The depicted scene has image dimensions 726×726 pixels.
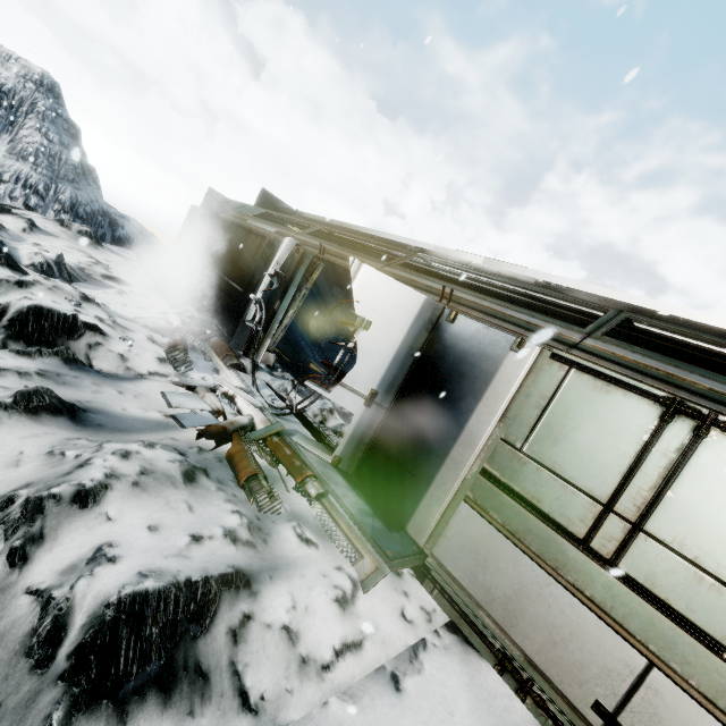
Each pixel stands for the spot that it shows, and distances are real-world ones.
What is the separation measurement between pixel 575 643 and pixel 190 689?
9.68ft

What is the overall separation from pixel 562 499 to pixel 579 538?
33cm

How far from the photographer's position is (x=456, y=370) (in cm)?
458

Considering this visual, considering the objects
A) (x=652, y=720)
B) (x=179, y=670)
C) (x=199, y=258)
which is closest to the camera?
(x=179, y=670)

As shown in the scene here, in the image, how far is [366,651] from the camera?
3.06 meters

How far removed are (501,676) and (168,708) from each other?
2.78 m

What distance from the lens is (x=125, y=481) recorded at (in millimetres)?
2854

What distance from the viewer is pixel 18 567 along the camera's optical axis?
224 cm

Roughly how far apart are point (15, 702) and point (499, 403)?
4.22 m

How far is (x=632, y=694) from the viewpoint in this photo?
271 cm

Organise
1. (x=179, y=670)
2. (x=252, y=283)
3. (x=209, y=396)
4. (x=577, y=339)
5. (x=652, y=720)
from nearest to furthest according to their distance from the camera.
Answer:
1. (x=179, y=670)
2. (x=652, y=720)
3. (x=577, y=339)
4. (x=209, y=396)
5. (x=252, y=283)

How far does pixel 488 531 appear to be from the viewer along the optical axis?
369 cm

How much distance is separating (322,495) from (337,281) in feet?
50.1

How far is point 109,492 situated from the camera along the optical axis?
8.90 ft

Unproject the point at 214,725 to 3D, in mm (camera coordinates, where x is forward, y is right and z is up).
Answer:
(2256, -920, -2252)

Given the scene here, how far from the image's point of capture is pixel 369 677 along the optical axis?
9.45ft

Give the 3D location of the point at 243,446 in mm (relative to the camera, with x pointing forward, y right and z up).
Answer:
(4406, -1453, -1012)

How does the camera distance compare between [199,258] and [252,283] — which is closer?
[252,283]

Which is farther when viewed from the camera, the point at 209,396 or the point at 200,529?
the point at 209,396

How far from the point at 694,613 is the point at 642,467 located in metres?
1.01

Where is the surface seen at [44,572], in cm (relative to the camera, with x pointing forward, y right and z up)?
(223, -196, -129)

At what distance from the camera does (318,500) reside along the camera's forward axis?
4367mm
